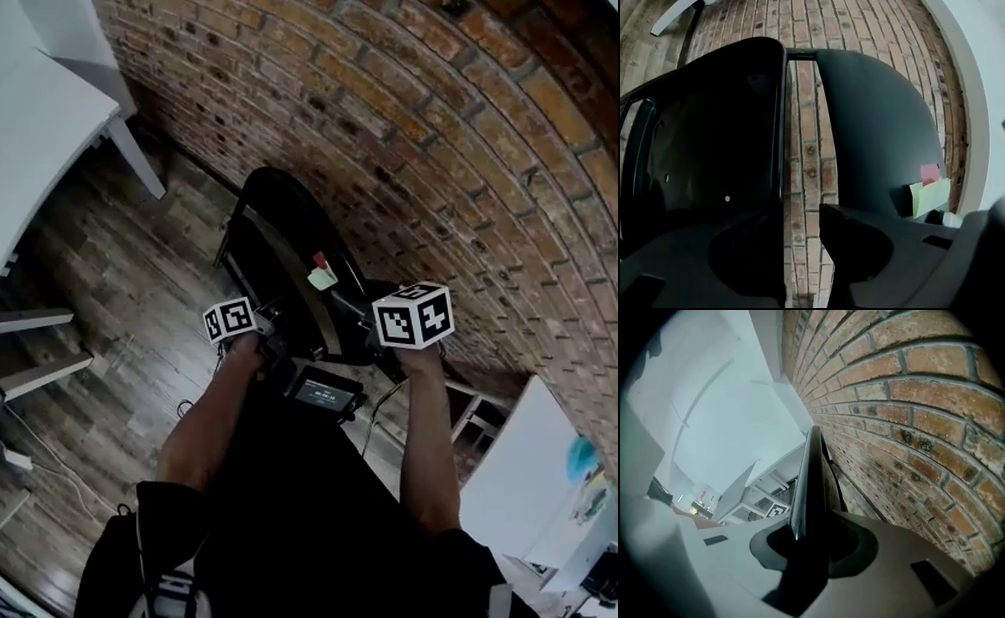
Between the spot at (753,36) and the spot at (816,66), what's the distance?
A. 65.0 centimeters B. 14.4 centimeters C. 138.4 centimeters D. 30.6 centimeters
D.
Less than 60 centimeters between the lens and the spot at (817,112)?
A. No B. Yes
B.
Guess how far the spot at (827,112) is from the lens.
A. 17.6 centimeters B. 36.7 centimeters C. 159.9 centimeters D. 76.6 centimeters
B.
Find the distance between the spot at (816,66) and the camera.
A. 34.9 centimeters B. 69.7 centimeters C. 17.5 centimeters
A.
